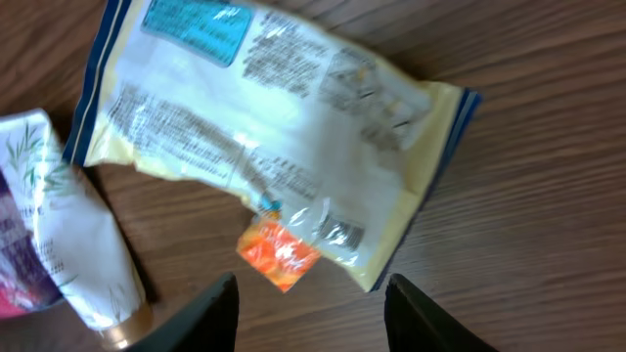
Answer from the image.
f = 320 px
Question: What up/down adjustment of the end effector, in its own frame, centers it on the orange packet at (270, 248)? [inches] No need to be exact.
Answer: Move the gripper 3 in down.

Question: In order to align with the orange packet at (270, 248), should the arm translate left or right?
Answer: Left!

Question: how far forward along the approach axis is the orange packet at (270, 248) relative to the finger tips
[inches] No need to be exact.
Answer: The orange packet at (270, 248) is 4 in ahead.

